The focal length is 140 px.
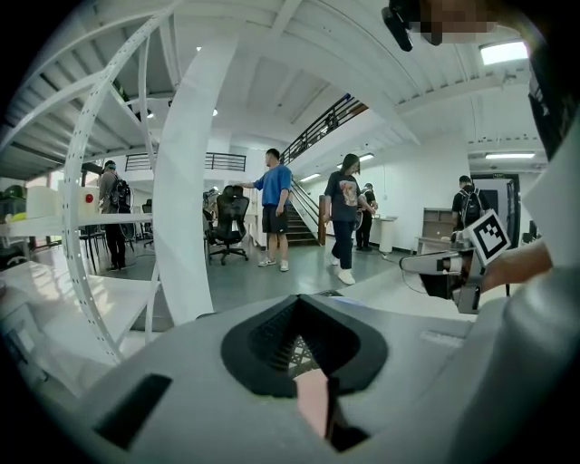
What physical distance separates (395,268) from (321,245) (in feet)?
5.84

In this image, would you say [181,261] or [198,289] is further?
[198,289]

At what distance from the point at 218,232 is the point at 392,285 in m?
2.56

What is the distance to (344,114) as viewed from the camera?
8.308 ft

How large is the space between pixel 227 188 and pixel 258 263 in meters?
1.15

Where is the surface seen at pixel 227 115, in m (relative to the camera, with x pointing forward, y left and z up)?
(4.561, 2.960, 4.898)

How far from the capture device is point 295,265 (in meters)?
2.01

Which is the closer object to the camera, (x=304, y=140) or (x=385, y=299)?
(x=385, y=299)

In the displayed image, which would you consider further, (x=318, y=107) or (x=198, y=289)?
(x=318, y=107)

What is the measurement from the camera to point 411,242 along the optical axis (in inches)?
94.04

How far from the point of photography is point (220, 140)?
4.97m

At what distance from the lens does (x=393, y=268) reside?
70.43 inches

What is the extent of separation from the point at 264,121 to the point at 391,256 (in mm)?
7041

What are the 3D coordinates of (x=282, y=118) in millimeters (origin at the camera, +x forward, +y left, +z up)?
(5460, 604, 5239)

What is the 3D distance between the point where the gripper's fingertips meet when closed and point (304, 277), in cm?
161.6

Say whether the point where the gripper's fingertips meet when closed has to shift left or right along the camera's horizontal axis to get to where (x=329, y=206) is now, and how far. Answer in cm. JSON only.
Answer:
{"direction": "right", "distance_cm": 41.0}

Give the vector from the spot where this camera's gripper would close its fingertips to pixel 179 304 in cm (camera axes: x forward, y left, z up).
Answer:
(44.1, 63.4, -36.4)

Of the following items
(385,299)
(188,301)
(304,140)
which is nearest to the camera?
(188,301)

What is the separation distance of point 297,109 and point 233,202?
567.9cm

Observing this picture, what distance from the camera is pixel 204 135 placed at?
0.65 meters

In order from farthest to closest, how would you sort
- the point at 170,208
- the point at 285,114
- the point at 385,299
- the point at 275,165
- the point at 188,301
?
the point at 285,114 > the point at 275,165 > the point at 385,299 > the point at 188,301 > the point at 170,208

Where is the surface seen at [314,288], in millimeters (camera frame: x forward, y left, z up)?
(1380, -205, -658)

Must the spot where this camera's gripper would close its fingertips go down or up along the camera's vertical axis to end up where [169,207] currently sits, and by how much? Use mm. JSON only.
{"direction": "up", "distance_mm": 151}

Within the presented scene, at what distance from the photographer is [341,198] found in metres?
1.53

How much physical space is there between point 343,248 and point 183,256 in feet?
4.94

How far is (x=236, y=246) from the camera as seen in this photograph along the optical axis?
9.022ft

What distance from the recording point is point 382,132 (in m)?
2.17
